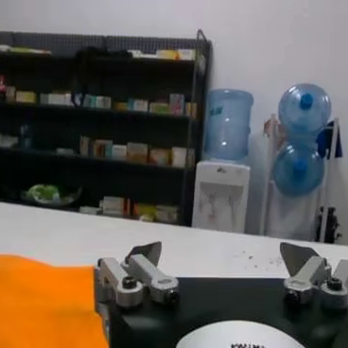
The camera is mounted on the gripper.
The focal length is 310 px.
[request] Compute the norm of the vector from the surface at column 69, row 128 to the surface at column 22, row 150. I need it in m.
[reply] Roughly 0.355 m in a straight line.
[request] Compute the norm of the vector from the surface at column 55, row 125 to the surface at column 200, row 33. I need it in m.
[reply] Roughly 1.215 m in a straight line.
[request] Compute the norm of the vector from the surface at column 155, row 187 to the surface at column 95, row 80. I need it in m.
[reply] Roughly 0.825 m in a straight line.
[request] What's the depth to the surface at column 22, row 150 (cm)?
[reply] Around 213.0 cm.
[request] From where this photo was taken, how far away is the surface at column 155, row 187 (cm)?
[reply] I'd say 217.1 cm.
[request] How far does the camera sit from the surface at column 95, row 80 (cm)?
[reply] Roughly 216.6 cm.
